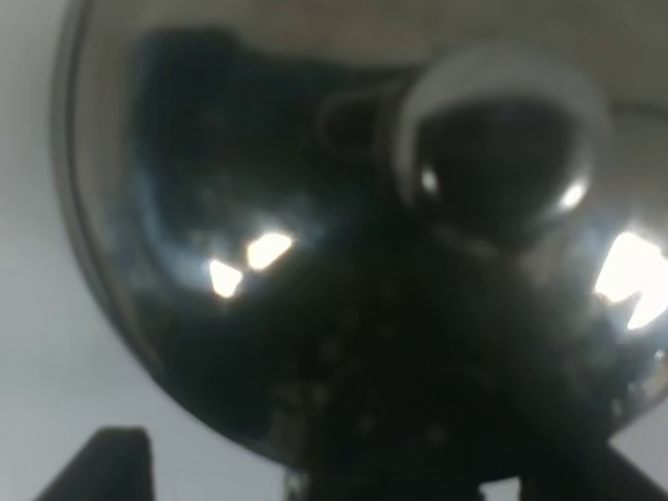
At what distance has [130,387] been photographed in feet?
0.580

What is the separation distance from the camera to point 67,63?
6.63 inches

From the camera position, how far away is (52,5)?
0.559 ft

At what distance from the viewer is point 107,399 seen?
0.580 feet

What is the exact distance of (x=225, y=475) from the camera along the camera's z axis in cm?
18.0

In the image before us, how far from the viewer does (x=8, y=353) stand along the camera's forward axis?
175mm

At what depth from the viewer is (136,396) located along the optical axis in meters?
0.177

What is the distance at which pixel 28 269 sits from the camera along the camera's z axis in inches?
6.82

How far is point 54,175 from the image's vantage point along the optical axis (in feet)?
0.561
